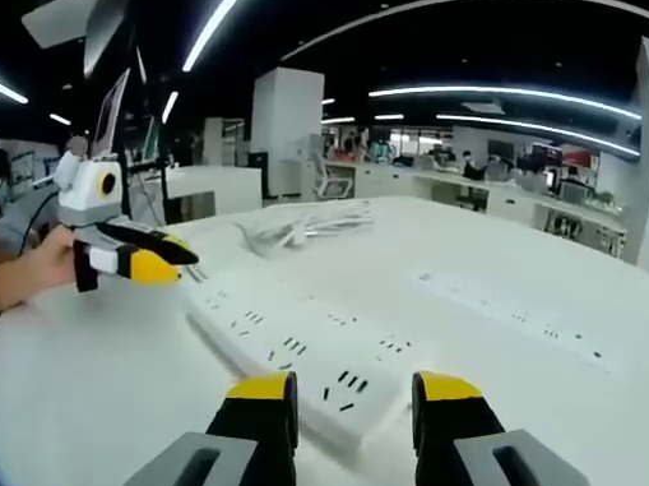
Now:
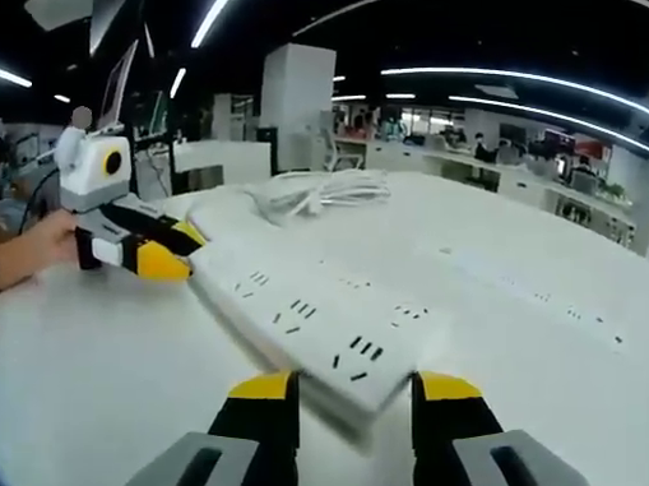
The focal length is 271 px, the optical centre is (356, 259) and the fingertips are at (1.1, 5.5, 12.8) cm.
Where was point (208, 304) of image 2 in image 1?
[206, 340]
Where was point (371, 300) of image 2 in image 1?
[357, 335]
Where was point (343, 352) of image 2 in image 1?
[332, 385]
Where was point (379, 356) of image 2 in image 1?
[364, 388]
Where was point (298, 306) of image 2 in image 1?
[291, 344]
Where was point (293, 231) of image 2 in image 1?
[281, 264]
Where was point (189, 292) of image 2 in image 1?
[186, 327]
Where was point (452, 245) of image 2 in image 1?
[433, 270]
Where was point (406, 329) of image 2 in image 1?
[389, 363]
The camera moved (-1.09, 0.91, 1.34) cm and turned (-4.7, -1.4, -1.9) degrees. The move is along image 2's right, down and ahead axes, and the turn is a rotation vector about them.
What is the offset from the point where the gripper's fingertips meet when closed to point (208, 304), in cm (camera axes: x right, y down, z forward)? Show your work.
Same point in image 1: (206, 340)
Lens distortion: too large to triangulate
Depth by eye ~ 17.7 cm
Right of the camera ~ -10.9 cm
Down from the camera ~ 3.3 cm
From the fingertips = (right, down, depth) - fingertips = (-10.9, 3.3, 17.7) - (1.1, 5.5, 12.8) = (-12.0, -2.2, 4.9) cm
Would the fingertips close on that exact spot? no
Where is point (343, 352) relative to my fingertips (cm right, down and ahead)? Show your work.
Same point in image 1: (332, 385)
Lens distortion: too large to triangulate
Depth by eye ~ 13.5 cm
Right of the camera ~ -0.6 cm
Down from the camera ~ 4.9 cm
From the fingertips = (right, down, depth) - fingertips = (-0.6, 4.9, 13.5) - (1.1, 5.5, 12.8) = (-1.7, -0.6, 0.7) cm
Would the fingertips close on that exact spot? maybe
